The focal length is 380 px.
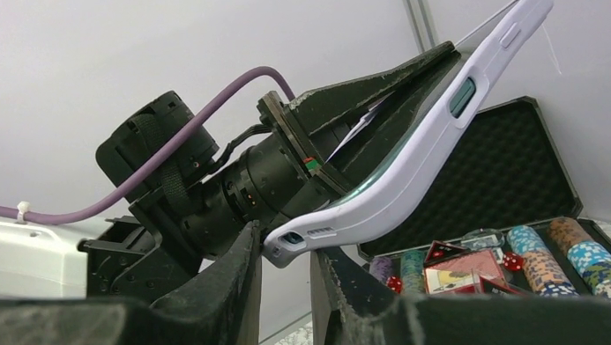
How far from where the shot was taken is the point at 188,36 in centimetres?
62.1

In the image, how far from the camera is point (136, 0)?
0.59m

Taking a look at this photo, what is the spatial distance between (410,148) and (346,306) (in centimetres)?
4.7

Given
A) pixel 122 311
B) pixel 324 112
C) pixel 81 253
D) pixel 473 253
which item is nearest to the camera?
pixel 122 311

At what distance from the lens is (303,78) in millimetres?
700

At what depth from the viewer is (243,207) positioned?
244 mm

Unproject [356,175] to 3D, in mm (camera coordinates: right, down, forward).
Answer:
(26, 2, 197)

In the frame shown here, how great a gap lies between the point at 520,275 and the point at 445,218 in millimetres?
172

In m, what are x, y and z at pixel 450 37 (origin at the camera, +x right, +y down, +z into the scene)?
(0.271, -0.253, 0.731)

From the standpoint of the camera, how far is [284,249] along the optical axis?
0.395ft

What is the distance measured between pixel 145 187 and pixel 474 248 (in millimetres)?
461

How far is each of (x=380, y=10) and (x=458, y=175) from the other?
0.35 meters

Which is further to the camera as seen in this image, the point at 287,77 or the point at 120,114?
the point at 287,77

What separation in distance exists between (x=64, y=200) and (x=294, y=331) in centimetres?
42.7

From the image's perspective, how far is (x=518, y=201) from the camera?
59.7cm

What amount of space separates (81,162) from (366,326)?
0.65 m

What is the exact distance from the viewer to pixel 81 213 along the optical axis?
25.9cm

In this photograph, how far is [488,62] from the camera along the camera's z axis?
12.3 centimetres

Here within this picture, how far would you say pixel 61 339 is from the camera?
0.03 m

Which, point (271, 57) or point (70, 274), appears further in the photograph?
point (271, 57)

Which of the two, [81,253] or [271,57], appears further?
[271,57]

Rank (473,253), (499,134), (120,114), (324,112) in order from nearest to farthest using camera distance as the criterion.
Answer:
(324,112) → (473,253) → (120,114) → (499,134)

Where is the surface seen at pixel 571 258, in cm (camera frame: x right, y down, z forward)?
(31.8, 10.3, 46.3)
